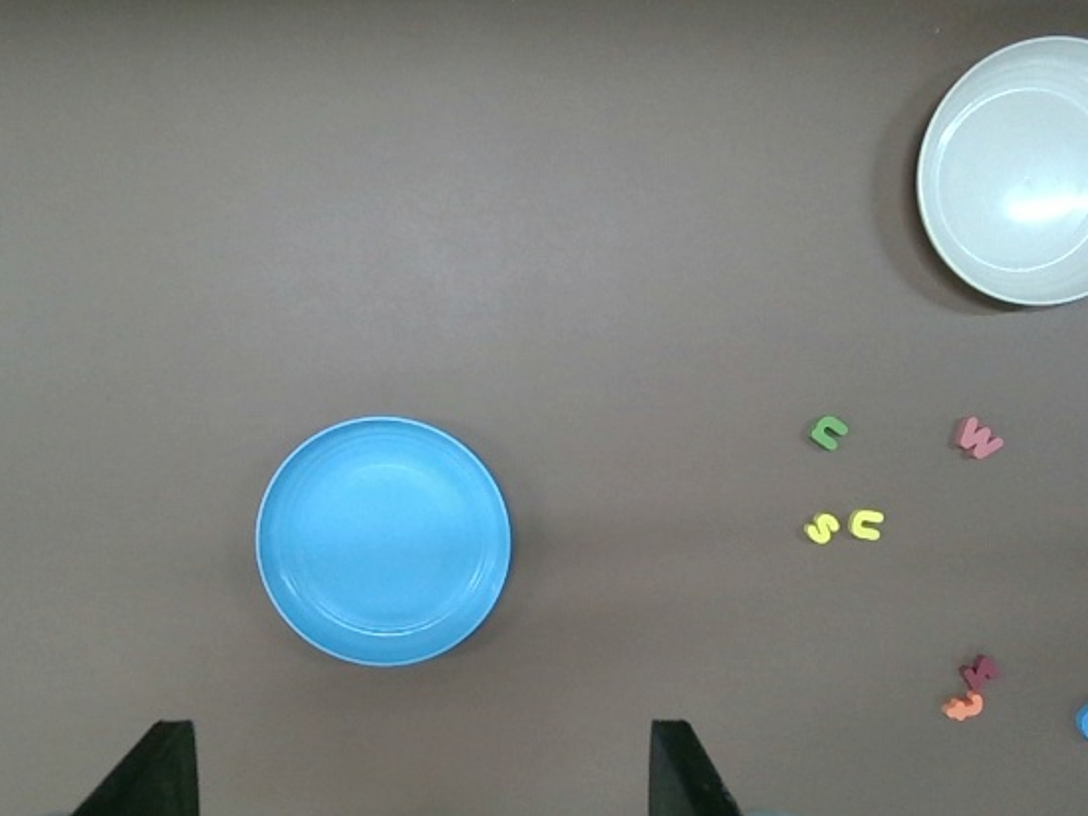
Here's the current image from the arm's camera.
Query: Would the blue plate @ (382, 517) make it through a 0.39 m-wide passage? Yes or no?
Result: Yes.
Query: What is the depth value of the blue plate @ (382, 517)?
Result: ~0.616 m.
